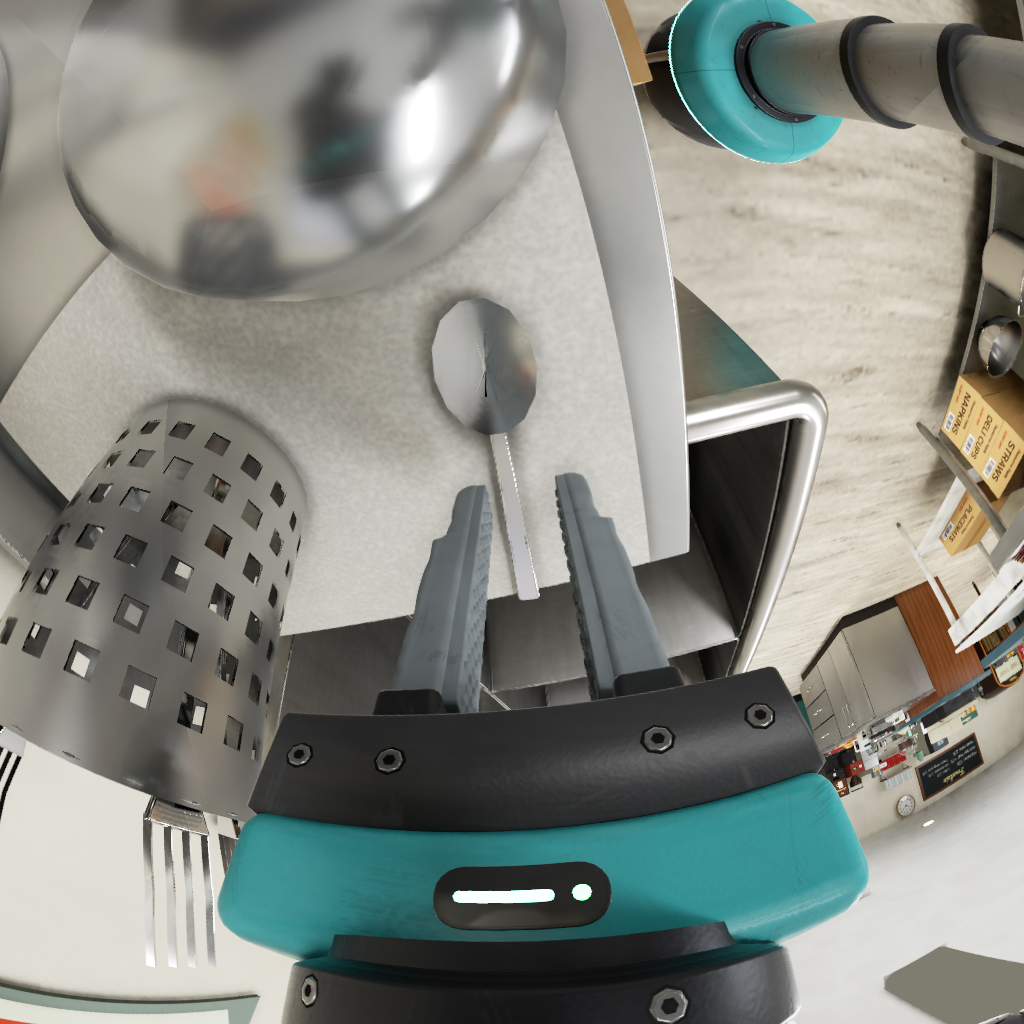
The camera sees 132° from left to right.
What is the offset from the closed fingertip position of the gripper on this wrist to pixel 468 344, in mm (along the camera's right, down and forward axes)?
(-18, -49, -32)

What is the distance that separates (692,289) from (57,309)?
51.05 inches

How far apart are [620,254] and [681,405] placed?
68mm

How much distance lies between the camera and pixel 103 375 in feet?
0.406

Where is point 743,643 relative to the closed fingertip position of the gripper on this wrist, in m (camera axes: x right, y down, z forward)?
(0.397, 0.233, 0.510)

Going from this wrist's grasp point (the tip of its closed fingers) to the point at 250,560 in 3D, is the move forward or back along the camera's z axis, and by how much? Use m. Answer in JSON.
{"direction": "forward", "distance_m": 0.040}

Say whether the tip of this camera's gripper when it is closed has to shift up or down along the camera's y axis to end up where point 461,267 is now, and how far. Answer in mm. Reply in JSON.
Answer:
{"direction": "up", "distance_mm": 69}

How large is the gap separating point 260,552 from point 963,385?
210.9cm

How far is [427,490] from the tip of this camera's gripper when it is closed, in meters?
0.045

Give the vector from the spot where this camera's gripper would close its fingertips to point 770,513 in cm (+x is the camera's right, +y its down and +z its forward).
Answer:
(28.9, 0.6, 28.0)

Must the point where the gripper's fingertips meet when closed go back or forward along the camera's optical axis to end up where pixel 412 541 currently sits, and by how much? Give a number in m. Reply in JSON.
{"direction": "forward", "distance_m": 0.043}

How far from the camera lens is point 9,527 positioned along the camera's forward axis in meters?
0.139

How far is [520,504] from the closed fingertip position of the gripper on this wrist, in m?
0.023

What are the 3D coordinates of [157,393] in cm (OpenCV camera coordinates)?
(-14.4, -4.8, 13.7)

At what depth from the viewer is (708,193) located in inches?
33.62

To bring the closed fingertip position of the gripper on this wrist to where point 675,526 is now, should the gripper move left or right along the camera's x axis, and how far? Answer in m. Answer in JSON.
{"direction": "right", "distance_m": 0.081}

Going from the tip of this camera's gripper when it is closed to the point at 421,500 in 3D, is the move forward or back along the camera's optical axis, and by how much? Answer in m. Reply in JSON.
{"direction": "forward", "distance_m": 0.023}

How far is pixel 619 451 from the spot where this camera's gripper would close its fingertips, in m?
0.045

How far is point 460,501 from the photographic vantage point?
0.503 ft

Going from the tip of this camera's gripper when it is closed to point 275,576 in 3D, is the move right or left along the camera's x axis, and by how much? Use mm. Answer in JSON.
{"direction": "left", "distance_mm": 90}
